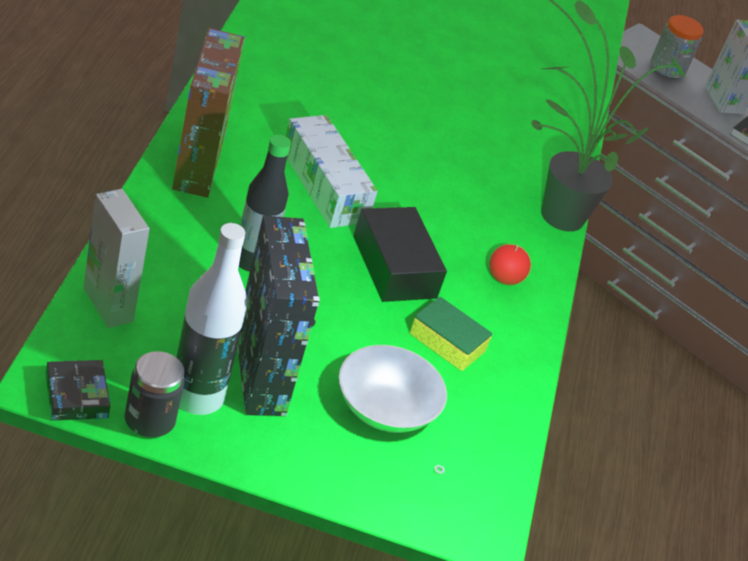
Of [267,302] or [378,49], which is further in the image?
[378,49]

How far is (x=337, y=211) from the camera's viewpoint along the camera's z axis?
2262mm

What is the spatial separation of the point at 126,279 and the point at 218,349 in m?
0.197

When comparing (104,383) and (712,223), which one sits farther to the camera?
(712,223)

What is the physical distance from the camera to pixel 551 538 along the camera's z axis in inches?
113.22

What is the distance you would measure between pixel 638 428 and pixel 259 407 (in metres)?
1.438

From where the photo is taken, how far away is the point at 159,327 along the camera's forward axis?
2036 millimetres

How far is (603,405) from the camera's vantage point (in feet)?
10.474

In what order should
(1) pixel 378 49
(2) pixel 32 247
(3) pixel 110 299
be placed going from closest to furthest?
(3) pixel 110 299 < (1) pixel 378 49 < (2) pixel 32 247

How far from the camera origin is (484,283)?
2270 millimetres

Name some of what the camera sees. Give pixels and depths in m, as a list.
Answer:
- sponge (451, 333): 2.108 m

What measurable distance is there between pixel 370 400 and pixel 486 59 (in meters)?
0.974

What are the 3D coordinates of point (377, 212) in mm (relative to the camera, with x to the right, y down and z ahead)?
(5, -106, 2240)

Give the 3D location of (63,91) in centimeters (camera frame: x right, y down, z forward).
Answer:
(-77.7, -47.2, 356.8)

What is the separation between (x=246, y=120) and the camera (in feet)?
7.998

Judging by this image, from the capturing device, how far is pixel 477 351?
2.117 meters

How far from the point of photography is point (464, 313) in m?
2.146

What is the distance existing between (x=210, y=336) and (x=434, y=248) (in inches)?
19.61
